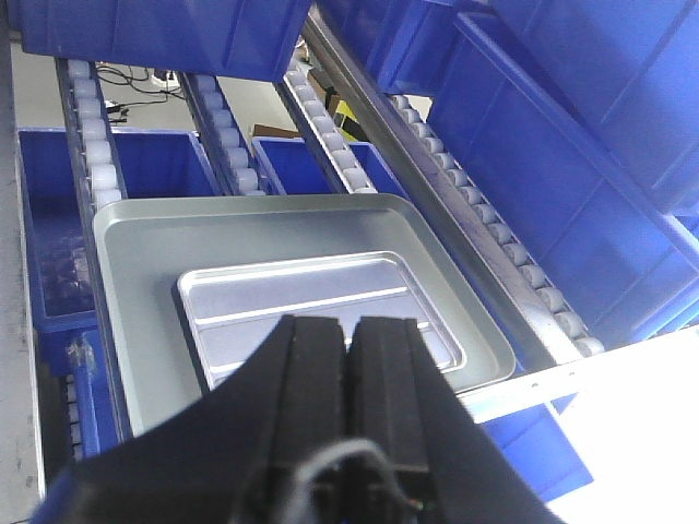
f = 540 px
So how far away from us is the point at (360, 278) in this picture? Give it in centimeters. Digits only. 52
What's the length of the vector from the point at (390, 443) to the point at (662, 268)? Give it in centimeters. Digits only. 56
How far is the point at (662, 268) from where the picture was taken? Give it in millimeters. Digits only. 536
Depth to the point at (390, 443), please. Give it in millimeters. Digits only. 74
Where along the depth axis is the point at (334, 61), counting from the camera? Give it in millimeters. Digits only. 788
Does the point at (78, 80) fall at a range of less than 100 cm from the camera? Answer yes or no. Yes.
